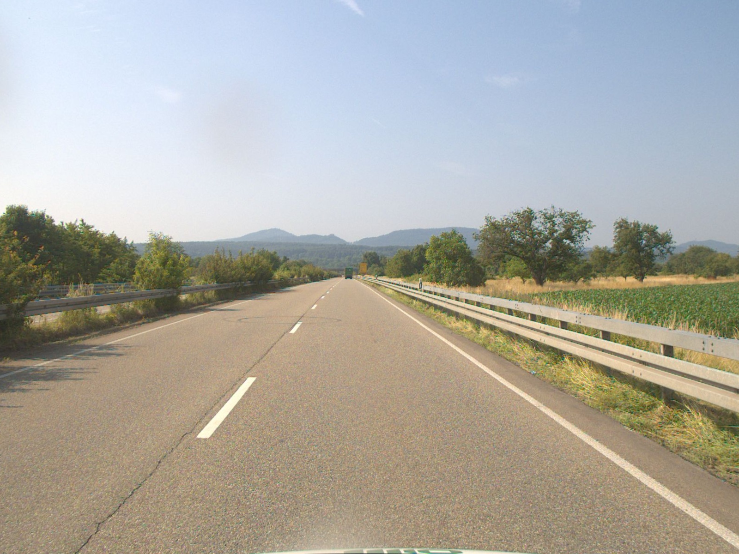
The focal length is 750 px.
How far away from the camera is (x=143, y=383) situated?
33.8 ft

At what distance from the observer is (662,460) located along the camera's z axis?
624cm

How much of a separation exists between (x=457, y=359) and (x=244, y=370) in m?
3.88

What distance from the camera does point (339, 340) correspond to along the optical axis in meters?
16.7

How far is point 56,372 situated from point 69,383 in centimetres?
137

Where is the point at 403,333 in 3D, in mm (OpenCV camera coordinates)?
(853, 1355, 18749)

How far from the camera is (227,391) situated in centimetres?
964

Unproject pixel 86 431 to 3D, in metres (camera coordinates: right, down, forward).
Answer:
(-2.71, 1.42, 7.13)

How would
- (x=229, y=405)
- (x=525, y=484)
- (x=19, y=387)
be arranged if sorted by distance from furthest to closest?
1. (x=19, y=387)
2. (x=229, y=405)
3. (x=525, y=484)

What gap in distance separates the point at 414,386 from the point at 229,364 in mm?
3786

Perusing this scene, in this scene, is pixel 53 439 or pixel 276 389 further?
pixel 276 389

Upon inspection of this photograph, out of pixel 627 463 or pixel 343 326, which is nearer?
pixel 627 463

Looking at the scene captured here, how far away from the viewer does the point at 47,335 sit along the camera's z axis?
16802 mm

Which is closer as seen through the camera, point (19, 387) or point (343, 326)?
point (19, 387)

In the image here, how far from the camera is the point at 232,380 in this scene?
34.7 ft

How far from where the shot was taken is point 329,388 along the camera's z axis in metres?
9.88

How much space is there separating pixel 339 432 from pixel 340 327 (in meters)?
13.6

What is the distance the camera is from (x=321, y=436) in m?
7.05

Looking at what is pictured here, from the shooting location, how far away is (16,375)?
10.9 m

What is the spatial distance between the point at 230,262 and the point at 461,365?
30.9m

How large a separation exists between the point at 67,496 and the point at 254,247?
55.7m

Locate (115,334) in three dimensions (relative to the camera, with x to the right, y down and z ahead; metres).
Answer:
(-6.12, 1.31, 17.91)

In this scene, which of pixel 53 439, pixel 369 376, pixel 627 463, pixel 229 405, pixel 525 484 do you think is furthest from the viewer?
pixel 369 376
